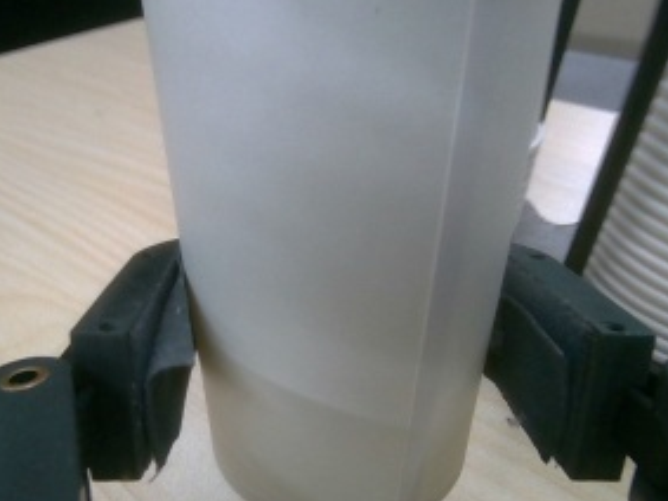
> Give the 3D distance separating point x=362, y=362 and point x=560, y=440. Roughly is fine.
1 inch
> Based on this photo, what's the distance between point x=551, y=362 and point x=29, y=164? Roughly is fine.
12 inches
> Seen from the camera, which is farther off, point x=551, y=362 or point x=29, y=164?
point x=29, y=164
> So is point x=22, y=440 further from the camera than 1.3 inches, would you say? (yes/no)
yes
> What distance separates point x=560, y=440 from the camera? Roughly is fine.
3 inches
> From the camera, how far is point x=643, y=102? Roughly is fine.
5 inches
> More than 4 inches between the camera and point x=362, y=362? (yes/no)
no
